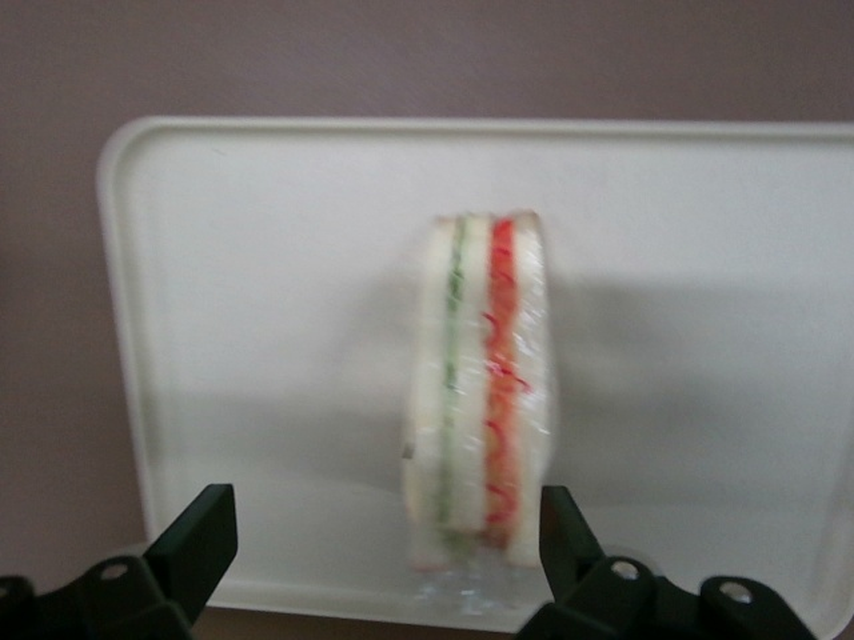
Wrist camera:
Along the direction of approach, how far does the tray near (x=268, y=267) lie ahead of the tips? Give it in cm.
10.3cm
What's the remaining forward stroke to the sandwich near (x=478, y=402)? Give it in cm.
2.6cm
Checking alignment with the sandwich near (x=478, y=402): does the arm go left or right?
right
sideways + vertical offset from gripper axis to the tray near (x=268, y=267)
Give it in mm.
left 67mm and up 66mm
